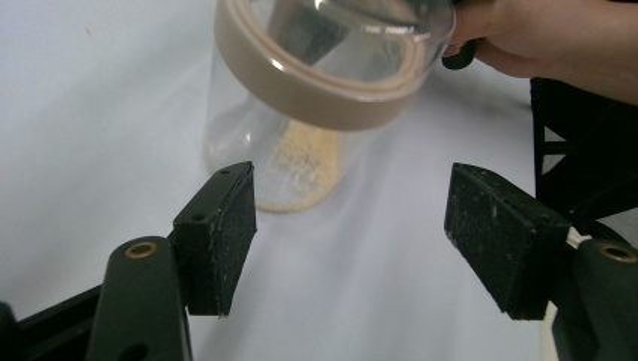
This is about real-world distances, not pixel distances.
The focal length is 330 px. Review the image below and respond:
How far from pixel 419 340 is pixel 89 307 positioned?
0.15m

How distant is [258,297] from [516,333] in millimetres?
153

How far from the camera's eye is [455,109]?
10.59 inches

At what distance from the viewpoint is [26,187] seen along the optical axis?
0.449ft

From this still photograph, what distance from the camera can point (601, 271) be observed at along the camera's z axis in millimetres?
61

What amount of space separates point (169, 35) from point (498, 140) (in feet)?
0.85

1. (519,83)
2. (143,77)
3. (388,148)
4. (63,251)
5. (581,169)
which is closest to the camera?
(63,251)

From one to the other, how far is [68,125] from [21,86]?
0.03m

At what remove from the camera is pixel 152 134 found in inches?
6.61

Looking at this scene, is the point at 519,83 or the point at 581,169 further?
the point at 581,169

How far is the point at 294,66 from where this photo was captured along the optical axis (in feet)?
0.31

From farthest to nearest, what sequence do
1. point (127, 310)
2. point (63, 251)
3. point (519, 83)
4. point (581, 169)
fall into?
point (581, 169)
point (519, 83)
point (63, 251)
point (127, 310)

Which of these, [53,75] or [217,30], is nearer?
[217,30]

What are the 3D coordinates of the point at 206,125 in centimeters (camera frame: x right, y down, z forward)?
(-6.2, -3.0, 18.2)

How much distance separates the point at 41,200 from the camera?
136 millimetres

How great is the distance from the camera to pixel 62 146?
0.15m

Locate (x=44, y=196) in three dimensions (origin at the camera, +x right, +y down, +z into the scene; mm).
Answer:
(-116, 7, 138)

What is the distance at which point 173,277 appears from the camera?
0.06 meters

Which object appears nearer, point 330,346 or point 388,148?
point 330,346

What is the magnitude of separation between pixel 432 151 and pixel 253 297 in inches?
6.33

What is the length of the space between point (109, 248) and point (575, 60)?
0.943ft

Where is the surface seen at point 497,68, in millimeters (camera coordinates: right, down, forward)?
(130, -80, 233)

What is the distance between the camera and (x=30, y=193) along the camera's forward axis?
13.6 cm
